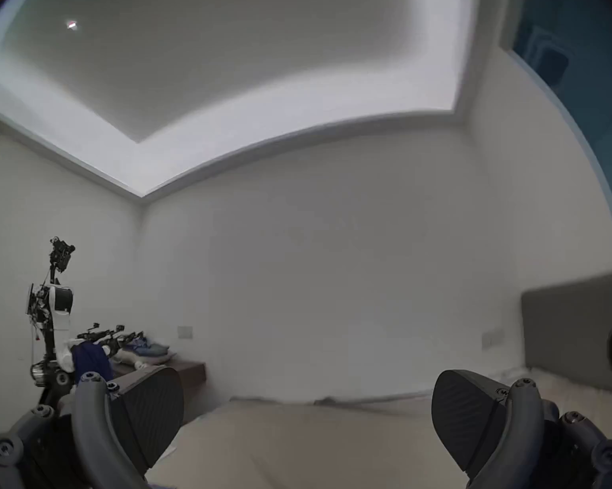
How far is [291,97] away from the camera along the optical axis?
130.7 cm

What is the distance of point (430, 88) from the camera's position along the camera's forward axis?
1.168 metres

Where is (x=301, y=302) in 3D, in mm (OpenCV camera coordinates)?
(-31, 364, 1377)

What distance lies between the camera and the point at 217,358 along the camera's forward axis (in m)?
1.440

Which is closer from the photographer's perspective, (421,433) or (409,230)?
(421,433)

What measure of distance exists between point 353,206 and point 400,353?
0.964 m

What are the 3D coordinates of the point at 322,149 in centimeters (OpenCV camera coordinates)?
(12.0, -72.2, 162.3)

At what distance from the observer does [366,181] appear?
1.460 m

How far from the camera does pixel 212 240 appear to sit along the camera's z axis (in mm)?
1684

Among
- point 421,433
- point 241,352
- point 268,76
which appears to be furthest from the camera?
point 241,352

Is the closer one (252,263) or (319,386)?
(319,386)

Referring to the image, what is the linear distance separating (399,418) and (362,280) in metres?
0.797

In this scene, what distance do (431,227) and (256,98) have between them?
4.600ft

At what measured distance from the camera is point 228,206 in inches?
67.86

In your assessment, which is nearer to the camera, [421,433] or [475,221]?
[421,433]

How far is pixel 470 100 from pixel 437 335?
1.640m

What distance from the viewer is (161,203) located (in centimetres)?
200.3

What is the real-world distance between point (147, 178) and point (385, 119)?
2174 millimetres

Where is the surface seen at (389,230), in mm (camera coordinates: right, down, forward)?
(516, -94, 1340)

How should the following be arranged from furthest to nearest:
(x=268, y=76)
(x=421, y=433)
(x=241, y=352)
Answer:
(x=241, y=352) → (x=268, y=76) → (x=421, y=433)

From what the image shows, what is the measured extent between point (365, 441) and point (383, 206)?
1292 mm

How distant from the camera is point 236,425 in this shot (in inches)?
33.89

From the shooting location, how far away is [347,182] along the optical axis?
1496mm
